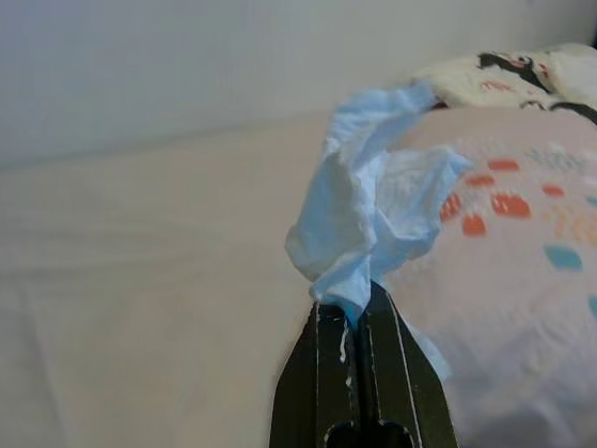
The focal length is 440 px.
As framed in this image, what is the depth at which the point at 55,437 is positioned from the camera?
0.358 m

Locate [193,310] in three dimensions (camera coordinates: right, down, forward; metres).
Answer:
(-0.113, 0.094, 0.479)

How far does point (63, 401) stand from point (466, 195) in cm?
41.0

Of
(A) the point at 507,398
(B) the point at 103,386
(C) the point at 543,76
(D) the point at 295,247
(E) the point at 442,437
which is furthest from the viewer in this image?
(C) the point at 543,76

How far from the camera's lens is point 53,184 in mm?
742

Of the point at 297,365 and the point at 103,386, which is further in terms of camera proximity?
the point at 103,386

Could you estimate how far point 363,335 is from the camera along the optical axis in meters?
0.083

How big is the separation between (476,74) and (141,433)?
3.316 feet

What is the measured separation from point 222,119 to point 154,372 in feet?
1.986

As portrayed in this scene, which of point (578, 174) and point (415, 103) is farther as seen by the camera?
point (578, 174)

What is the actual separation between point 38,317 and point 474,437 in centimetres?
43.8

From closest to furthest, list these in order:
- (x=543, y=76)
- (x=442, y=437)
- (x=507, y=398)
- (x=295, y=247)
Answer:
(x=442, y=437)
(x=295, y=247)
(x=507, y=398)
(x=543, y=76)

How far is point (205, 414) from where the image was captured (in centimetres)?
37.1

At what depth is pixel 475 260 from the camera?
34.4 cm

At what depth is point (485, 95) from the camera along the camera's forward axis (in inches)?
37.23

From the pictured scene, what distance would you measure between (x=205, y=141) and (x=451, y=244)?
60.5 cm

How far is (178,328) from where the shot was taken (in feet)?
1.503

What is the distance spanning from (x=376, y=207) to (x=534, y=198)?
35.0cm

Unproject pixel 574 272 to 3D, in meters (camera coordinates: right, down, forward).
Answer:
(0.209, 0.036, 0.323)

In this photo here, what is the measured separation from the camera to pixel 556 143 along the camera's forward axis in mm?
499

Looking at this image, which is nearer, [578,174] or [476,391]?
[476,391]

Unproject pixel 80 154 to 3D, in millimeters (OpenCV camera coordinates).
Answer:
(-397, -127, 805)

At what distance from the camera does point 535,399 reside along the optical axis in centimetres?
27.8
